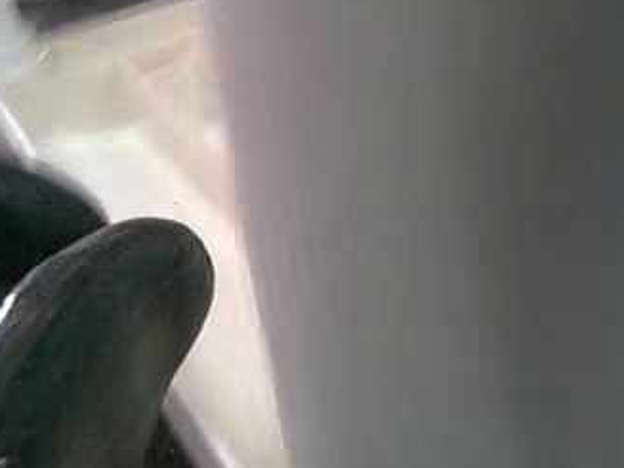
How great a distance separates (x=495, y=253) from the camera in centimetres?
5.3

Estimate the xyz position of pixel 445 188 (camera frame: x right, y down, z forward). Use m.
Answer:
(0.010, -0.003, 0.055)

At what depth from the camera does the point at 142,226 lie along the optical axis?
2.93 inches

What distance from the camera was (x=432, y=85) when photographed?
0.054 m

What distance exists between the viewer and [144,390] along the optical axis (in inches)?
3.58

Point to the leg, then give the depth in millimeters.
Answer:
(546, 155), 48 millimeters

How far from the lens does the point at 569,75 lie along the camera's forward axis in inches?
1.82

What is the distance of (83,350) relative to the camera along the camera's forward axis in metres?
0.079

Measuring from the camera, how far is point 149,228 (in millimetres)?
74

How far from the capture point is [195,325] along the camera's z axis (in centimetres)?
9.6
